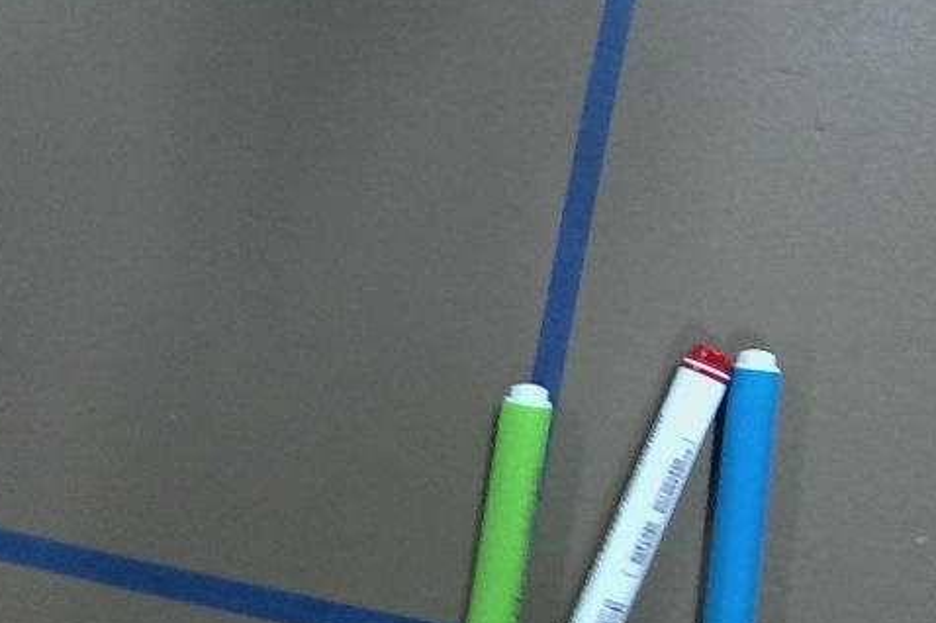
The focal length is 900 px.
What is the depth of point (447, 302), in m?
0.30
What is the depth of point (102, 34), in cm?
31.0
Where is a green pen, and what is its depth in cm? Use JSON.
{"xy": [523, 420], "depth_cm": 27.9}
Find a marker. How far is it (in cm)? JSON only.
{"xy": [698, 384], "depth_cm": 27.9}
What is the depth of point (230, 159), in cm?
30.4
